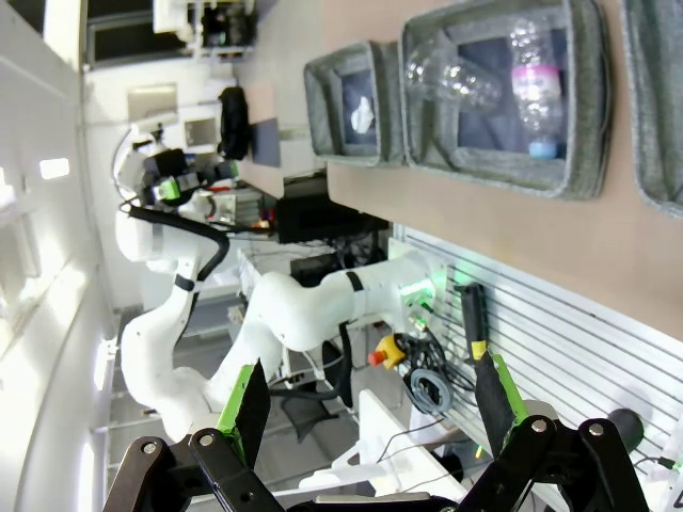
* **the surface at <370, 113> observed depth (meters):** 0.71
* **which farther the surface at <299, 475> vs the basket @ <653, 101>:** surface at <299, 475>
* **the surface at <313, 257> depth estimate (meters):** 3.10
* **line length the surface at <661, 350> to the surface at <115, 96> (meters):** 6.29
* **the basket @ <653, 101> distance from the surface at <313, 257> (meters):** 2.91
